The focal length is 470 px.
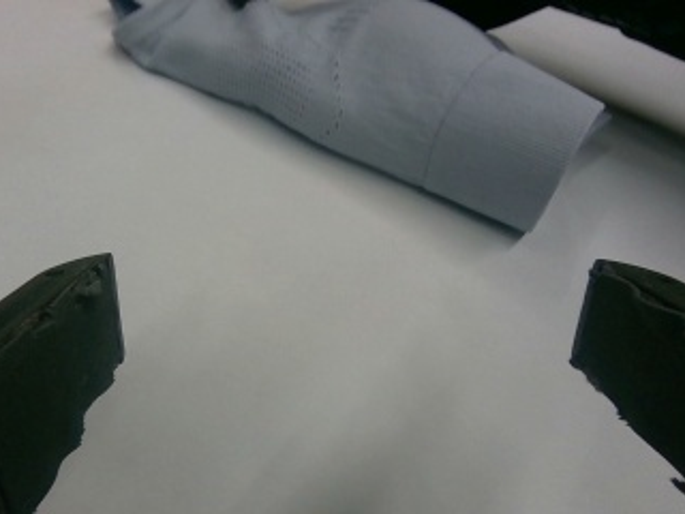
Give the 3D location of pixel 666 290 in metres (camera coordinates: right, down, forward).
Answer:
(0.051, 0.005, 0.077)

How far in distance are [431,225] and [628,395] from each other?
0.150 meters

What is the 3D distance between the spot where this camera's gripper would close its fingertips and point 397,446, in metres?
0.067

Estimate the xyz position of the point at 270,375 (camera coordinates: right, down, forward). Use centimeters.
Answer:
(-2.5, 4.1, 16.0)

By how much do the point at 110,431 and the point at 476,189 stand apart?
179mm

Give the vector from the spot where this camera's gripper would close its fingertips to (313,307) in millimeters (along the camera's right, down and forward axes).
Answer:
(-12, 12, 69)

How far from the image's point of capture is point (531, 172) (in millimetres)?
211

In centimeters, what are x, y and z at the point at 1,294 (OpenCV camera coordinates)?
(-12.7, 1.4, 16.2)

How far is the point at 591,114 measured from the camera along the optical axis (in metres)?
0.209

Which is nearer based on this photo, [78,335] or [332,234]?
[78,335]

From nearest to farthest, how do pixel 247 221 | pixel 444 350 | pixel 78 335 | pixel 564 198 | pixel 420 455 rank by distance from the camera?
pixel 78 335
pixel 420 455
pixel 444 350
pixel 247 221
pixel 564 198

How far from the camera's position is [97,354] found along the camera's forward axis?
77 mm

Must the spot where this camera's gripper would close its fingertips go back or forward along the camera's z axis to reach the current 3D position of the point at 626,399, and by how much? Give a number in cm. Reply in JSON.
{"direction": "back", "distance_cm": 3.3}

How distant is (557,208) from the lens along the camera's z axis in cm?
25.1

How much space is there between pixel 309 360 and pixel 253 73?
16.1 cm

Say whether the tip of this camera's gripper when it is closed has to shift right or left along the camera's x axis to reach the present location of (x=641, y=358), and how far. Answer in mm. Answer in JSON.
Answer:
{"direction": "right", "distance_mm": 47}

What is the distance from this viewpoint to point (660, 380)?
0.246 ft

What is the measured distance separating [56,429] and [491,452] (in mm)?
133

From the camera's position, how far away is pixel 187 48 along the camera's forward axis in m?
0.264

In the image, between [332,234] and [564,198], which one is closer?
[332,234]

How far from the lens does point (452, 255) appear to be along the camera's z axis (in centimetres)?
21.5

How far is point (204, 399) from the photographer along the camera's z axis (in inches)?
5.90

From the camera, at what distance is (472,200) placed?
22.5 cm

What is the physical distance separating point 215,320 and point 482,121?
0.474ft

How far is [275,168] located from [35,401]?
18.7 centimetres

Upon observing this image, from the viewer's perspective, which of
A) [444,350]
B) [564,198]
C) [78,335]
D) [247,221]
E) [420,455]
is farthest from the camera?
[564,198]
